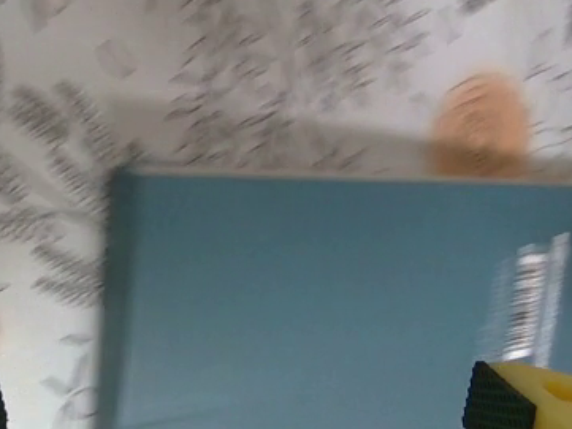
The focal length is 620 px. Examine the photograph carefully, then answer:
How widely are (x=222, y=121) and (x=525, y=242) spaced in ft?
0.31

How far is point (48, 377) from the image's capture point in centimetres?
12.6

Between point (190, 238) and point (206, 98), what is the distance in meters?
0.03

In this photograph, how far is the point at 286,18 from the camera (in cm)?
13.7

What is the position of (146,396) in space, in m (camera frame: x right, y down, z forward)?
(-0.028, 0.036, 0.122)

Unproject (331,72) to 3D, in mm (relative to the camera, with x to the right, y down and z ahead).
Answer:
(11, -34, 147)

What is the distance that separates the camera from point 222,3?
0.13 meters

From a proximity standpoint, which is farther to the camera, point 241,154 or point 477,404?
point 241,154

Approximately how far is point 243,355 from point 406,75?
8.1 cm

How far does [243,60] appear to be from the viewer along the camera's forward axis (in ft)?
0.44

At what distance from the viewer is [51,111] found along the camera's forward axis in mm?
114

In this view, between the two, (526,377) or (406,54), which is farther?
(406,54)

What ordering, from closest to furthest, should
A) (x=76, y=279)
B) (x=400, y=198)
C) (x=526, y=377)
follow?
(x=526, y=377), (x=76, y=279), (x=400, y=198)

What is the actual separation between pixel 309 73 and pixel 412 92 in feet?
0.11

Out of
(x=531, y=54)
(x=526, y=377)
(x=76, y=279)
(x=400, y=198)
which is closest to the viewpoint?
(x=526, y=377)

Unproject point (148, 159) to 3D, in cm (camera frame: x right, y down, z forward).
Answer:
(-2.9, -1.2, 12.7)

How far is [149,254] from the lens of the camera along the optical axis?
0.381ft

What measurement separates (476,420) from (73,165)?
84mm

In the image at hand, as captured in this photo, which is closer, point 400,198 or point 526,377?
point 526,377

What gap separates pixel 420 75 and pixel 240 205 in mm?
67

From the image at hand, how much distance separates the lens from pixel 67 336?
0.412 ft

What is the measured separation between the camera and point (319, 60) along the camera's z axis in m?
0.14

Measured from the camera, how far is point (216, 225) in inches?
4.81
